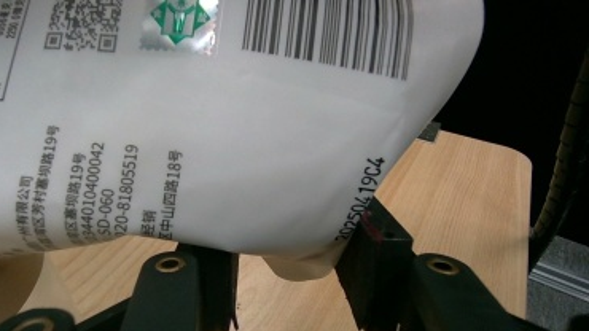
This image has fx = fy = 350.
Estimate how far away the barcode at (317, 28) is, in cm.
6.1
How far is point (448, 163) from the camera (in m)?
0.311
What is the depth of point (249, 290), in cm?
20.3
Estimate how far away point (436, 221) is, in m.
0.250
